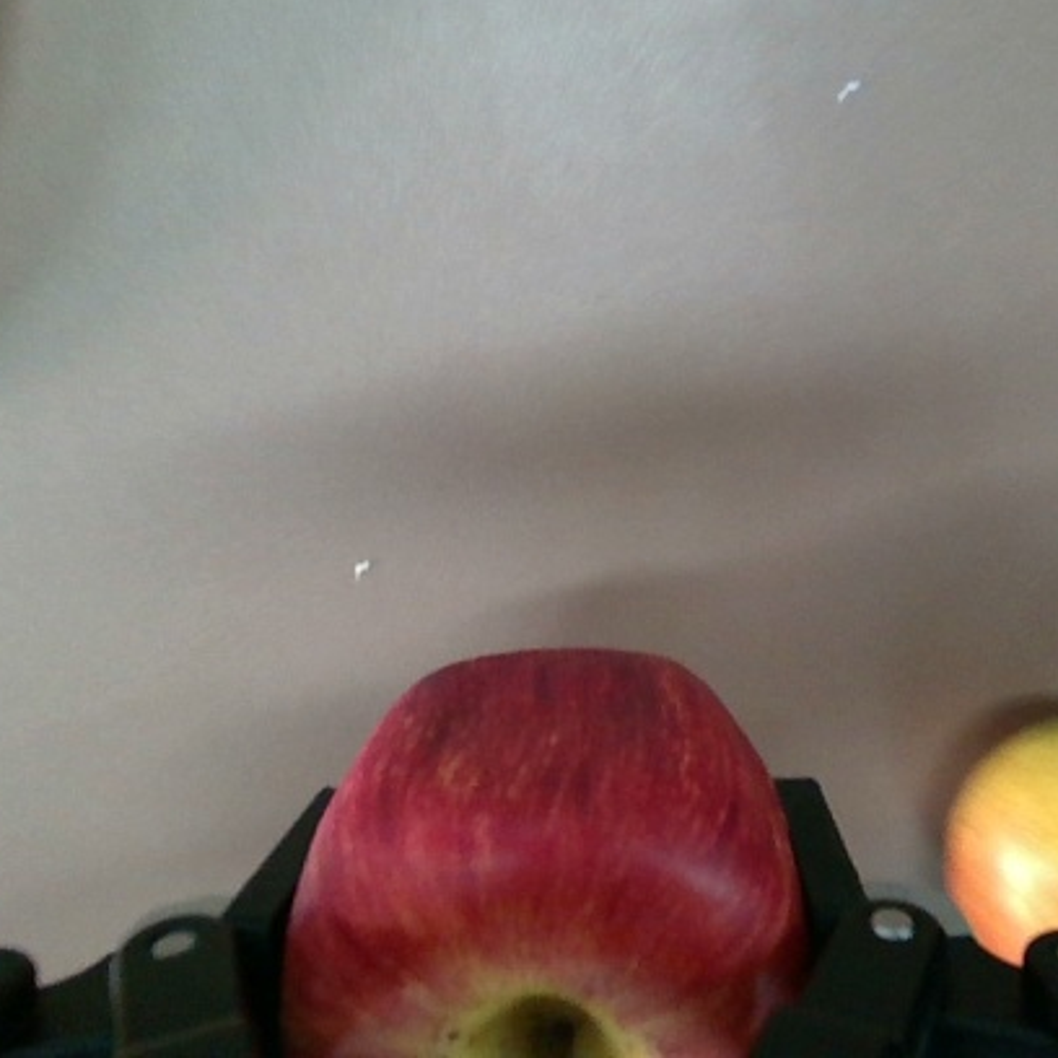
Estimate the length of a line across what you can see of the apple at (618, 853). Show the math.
Physical size: about 5.8 cm
Endpoints: (312, 853), (792, 853)
Apparent size = 792 - 312 = 480 px
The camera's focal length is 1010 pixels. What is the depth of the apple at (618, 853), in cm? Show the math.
Distance from the camera = focal length * physical size / apparent size = 1010 * 5.8 / 480 = 12.2 cm
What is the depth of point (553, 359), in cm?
21.3
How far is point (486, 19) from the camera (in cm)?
19.8
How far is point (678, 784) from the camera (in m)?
0.120
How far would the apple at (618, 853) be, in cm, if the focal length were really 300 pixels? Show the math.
Distance from the camera = focal length * physical size / apparent size = 300 * 5.8 / 480 = 3.6 cm
